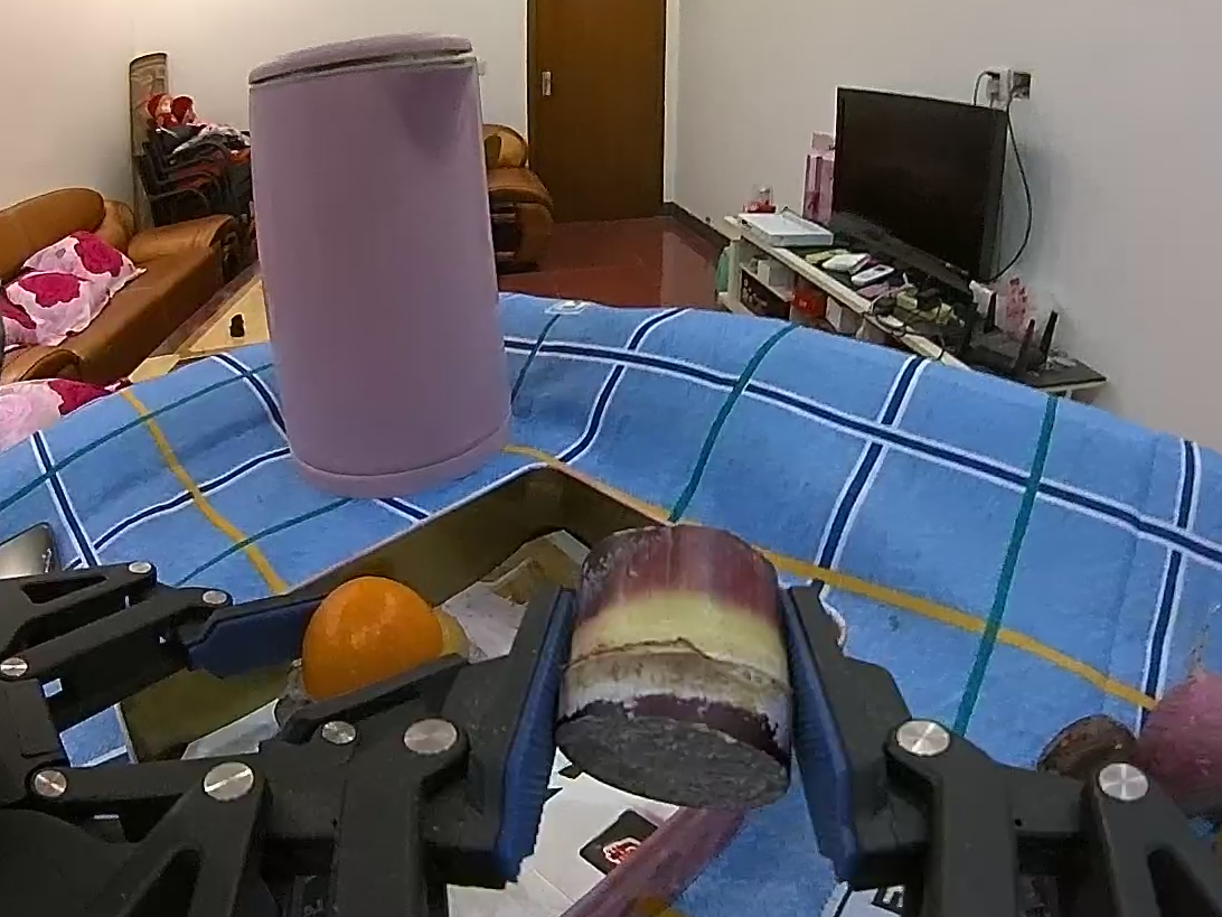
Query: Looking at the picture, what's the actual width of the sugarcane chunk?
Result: Side to side, the width of the sugarcane chunk is about 3.3 centimeters.
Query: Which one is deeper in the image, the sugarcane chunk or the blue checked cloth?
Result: In terms of distance to the camera, between the blue checked cloth and the sugarcane chunk the larger belongs to the blue checked cloth.
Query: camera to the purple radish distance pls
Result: The purple radish lies at roughly 15.6 centimeters from the camera.
